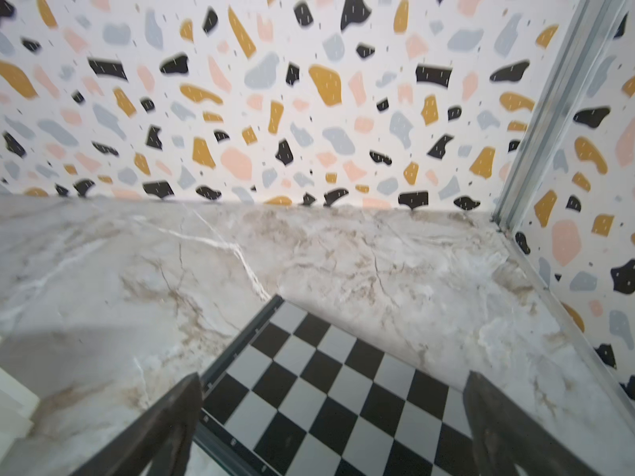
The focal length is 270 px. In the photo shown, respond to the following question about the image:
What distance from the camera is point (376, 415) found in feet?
0.638

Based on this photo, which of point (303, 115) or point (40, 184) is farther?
point (40, 184)

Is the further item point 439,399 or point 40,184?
point 40,184

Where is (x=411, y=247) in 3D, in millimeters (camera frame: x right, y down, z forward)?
(142, 13, 391)

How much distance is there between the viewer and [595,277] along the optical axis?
0.314m

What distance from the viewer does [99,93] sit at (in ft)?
1.494

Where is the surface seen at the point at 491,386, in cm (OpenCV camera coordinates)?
(5.5, 4.3, 8.0)

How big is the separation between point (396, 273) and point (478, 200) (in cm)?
25.3

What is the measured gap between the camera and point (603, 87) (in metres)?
0.311

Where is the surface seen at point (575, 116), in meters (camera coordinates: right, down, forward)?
(0.362, -0.159, 0.349)

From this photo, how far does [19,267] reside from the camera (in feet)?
1.274

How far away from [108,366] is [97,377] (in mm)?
11

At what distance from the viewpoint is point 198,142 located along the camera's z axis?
48.4cm

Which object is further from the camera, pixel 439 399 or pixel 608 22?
pixel 608 22

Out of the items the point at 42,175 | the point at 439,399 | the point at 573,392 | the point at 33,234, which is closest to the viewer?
the point at 439,399

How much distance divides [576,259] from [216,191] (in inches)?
23.34

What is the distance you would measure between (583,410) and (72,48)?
75.1 centimetres

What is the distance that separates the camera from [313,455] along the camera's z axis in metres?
0.180

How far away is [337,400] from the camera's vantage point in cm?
20.4

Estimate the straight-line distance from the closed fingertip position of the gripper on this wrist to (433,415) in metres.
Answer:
0.144

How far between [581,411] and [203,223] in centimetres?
50.9

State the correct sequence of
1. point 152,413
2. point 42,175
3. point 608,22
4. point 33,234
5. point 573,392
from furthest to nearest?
point 42,175 → point 33,234 → point 608,22 → point 573,392 → point 152,413

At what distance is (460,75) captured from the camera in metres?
0.376

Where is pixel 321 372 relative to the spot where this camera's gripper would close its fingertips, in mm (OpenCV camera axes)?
(-3, 53, 126)

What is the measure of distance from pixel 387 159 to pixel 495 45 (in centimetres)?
20.3

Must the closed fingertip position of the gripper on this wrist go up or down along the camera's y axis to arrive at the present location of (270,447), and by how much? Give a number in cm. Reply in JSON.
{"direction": "down", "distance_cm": 8.3}

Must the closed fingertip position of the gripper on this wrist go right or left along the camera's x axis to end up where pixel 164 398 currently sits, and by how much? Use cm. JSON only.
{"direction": "left", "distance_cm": 5.2}
